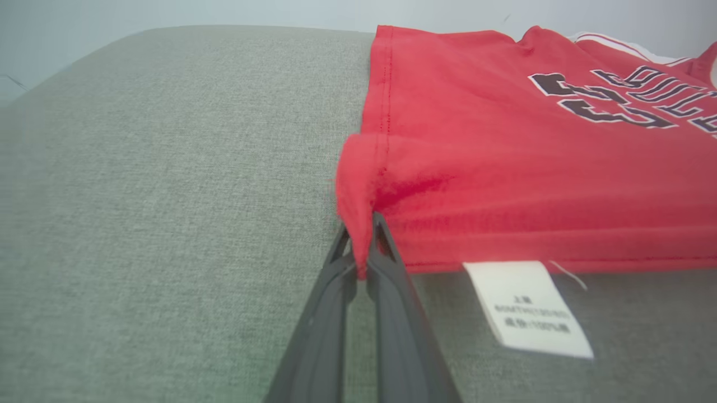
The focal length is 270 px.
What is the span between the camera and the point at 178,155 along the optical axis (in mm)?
159

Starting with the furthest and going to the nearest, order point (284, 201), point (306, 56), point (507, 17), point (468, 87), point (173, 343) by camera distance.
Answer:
point (507, 17) > point (306, 56) > point (468, 87) > point (284, 201) > point (173, 343)

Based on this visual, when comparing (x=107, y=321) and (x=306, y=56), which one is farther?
(x=306, y=56)

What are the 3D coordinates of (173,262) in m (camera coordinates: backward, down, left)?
(-0.121, 0.021, 0.084)

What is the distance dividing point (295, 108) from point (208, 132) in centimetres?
5.9

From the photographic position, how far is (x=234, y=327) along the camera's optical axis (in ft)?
0.356

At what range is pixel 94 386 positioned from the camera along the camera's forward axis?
3.72 inches

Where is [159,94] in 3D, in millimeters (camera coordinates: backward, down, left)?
(-201, -94, 154)

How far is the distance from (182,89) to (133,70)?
0.080 metres

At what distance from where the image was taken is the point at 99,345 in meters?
0.102

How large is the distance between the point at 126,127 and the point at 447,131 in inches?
8.48

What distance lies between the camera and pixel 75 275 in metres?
0.116

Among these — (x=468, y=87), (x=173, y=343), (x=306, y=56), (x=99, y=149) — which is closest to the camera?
(x=173, y=343)

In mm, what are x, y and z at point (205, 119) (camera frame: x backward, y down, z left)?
(-180, -65, 104)

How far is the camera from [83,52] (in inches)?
19.84

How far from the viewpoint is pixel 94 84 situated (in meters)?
0.219

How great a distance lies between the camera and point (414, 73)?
226 mm

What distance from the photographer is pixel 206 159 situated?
0.157 m

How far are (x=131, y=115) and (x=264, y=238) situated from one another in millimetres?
152

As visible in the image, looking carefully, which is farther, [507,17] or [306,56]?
[507,17]

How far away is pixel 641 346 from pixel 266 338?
16.0 centimetres

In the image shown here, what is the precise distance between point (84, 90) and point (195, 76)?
0.309ft

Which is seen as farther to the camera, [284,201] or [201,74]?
[201,74]
